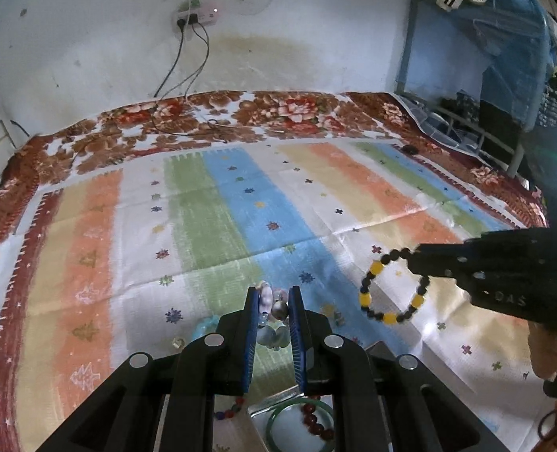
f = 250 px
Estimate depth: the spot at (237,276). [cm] 33.6
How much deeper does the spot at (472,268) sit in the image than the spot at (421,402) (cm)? 7.1
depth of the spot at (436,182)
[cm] 68.6
